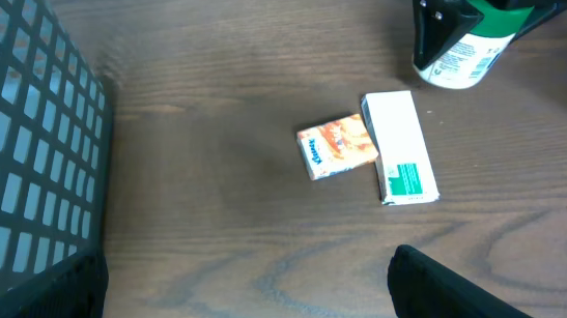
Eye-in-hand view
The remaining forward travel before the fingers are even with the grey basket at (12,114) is 6.0 inches.
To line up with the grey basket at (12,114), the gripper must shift left.
